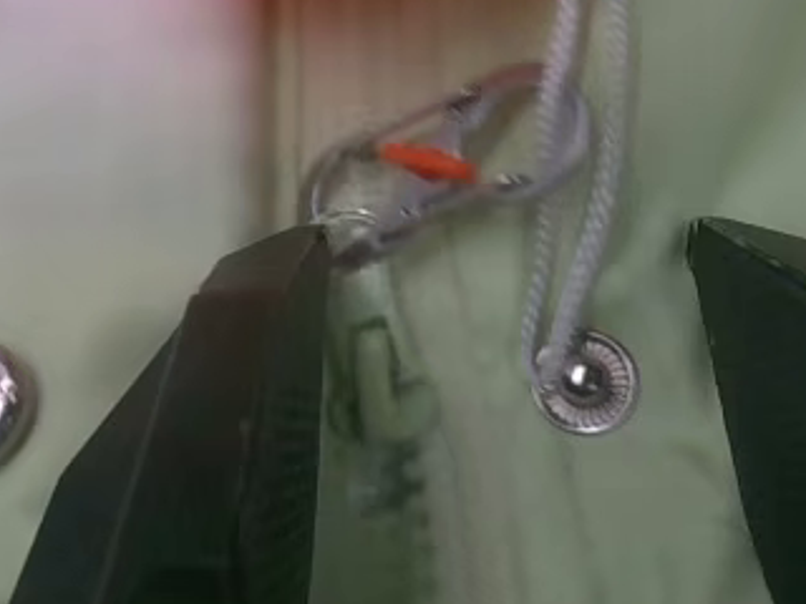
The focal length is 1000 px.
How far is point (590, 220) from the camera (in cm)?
10.3
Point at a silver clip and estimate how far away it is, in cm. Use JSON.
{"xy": [439, 162], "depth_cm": 10.4}
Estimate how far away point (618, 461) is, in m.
0.095
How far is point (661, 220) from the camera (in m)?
0.103
